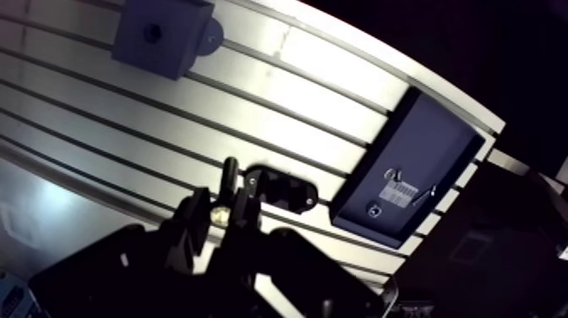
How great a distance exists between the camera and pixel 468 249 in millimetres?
1881

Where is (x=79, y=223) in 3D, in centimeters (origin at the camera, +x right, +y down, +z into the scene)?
(-33.5, 9.3, 45.7)

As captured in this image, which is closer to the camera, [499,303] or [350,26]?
[350,26]

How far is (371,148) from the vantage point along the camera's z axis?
15.78 inches

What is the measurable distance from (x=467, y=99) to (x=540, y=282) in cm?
313.5

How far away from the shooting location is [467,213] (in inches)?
67.50

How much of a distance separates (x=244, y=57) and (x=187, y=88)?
7.8 centimetres

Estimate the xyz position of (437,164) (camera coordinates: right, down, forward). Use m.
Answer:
(0.215, -0.005, 0.409)

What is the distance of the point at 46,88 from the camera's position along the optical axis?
0.352 meters

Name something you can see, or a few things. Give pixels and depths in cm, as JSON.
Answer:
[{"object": "black fixture", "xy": [284, 191], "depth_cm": 41.2}]

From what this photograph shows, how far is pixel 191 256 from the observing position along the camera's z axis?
140 millimetres

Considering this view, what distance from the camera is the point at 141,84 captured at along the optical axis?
358 millimetres

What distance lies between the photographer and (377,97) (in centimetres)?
36.9

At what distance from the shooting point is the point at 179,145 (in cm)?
40.1

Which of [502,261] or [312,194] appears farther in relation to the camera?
[502,261]

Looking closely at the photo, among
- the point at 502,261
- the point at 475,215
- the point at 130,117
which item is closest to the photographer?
the point at 130,117

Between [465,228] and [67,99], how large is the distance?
6.846 ft

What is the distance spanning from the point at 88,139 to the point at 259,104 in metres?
0.247
